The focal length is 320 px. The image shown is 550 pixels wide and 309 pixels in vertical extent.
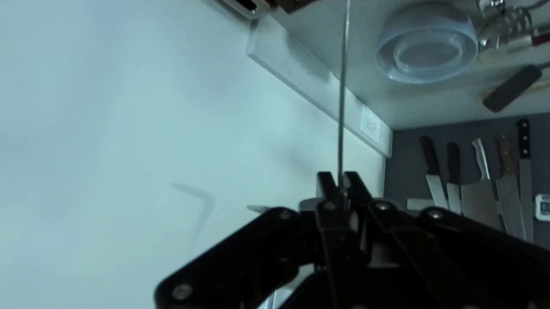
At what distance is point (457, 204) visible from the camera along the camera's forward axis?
85.5cm

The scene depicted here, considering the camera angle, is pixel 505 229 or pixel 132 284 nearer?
pixel 132 284

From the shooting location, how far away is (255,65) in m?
0.619

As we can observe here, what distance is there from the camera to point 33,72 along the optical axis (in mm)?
366

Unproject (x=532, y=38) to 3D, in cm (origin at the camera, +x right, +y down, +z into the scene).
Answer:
(41.3, -19.0, 51.1)

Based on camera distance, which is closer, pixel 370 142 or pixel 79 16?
pixel 79 16

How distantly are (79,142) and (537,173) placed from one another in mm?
964

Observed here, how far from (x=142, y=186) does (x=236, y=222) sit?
0.187m

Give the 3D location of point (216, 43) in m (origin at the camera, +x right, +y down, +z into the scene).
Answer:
(-0.107, -0.197, 0.552)

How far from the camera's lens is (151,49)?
0.469 meters

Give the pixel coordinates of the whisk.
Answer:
(342, 98)

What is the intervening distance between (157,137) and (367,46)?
0.452 metres

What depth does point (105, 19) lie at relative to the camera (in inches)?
16.65

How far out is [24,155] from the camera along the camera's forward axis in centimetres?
35.7

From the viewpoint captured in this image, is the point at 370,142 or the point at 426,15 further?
the point at 370,142

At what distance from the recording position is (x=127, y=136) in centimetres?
43.9

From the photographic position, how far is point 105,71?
0.422 metres

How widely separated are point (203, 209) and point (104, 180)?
161 millimetres
